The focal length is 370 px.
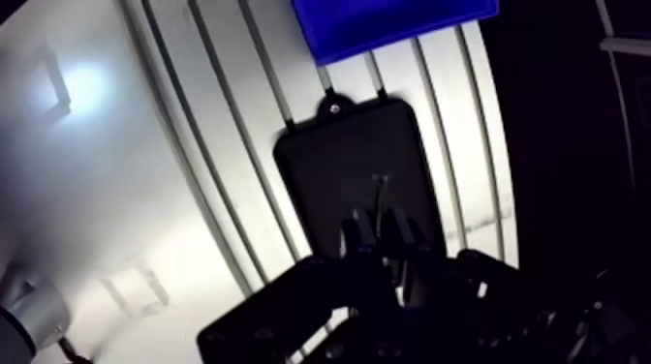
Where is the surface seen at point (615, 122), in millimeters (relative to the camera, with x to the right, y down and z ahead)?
(1378, -288, 1248)

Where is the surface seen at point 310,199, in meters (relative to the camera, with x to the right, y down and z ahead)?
(-0.001, 0.015, 0.403)

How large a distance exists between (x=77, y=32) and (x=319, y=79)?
28.6cm

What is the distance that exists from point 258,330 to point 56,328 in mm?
589

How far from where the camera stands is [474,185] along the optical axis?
399 mm

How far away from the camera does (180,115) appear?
1.263 ft

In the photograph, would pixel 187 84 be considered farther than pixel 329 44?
Yes

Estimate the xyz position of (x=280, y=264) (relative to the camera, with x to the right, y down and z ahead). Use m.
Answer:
(-0.038, 0.097, 0.448)

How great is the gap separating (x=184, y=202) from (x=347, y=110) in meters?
0.210

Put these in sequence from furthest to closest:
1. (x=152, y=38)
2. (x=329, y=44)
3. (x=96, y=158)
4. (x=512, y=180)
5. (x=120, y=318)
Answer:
(x=512, y=180) > (x=120, y=318) > (x=96, y=158) > (x=152, y=38) > (x=329, y=44)

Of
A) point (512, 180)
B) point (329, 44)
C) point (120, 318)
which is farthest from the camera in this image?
point (512, 180)

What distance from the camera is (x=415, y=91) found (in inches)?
14.38

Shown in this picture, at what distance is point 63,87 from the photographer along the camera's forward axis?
0.361 metres

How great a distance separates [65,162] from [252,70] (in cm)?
26.9

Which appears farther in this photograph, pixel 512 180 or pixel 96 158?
pixel 512 180

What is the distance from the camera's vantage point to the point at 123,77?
1.173 ft

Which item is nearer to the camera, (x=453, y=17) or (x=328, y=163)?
(x=453, y=17)

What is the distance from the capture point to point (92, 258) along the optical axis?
44.7 cm

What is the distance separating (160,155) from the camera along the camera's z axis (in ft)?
1.280

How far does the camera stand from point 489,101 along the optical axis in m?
0.363

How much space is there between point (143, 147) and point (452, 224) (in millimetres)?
368

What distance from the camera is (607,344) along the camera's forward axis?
827mm

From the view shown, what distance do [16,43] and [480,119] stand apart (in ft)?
1.892
